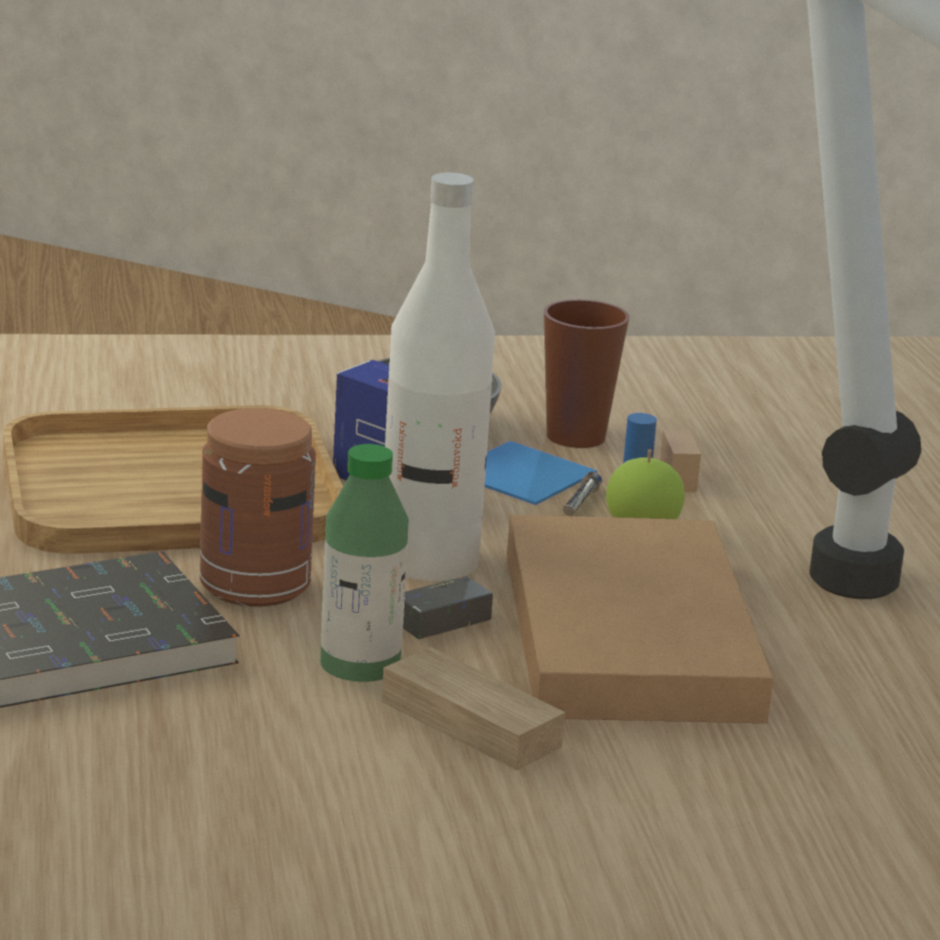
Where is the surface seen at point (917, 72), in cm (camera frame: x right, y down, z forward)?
(80.8, -71.6, 436.6)

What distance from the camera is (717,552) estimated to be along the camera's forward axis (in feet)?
5.92

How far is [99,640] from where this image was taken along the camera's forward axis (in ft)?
5.40

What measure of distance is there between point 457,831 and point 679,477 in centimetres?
49.5

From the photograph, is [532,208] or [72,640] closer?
[72,640]

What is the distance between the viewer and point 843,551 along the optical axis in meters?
1.82

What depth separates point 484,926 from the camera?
140.0 centimetres

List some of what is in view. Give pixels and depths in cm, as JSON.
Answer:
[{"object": "tray", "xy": [122, 477], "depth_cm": 194.3}, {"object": "bottle", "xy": [364, 571], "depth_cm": 162.7}]

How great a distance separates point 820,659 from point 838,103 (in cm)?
39.7

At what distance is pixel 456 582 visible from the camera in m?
1.76

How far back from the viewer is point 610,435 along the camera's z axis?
2096 millimetres

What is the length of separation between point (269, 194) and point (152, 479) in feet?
10.22

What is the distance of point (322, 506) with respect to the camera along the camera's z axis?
6.289 ft

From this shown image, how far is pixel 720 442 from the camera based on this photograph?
209.8cm

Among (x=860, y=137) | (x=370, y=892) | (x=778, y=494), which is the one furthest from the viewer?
(x=778, y=494)

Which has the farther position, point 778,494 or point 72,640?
point 778,494

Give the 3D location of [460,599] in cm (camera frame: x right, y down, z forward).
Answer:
(-0.7, 9.3, 173.7)

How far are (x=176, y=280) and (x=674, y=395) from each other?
3037mm
